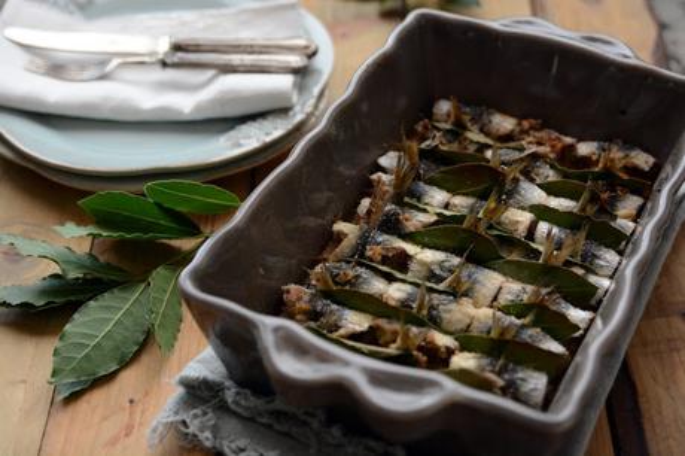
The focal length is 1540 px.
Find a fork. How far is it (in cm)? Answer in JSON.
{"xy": [167, 61], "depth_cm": 109.8}
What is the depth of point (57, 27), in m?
1.136
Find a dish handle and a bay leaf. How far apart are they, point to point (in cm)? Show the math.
Dish handle: at (571, 36), depth ≈ 104.0 cm
Bay leaf: at (109, 233), depth ≈ 97.0 cm
Offset across the image ≈ 32.8 cm
Depth offset = 104.0 - 97.0 = 7.0 cm
Distance = √(offset across the image² + depth offset²) = √(32.8² + 7.0²) = 33.5 cm
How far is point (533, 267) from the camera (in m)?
0.905
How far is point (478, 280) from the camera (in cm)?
90.4
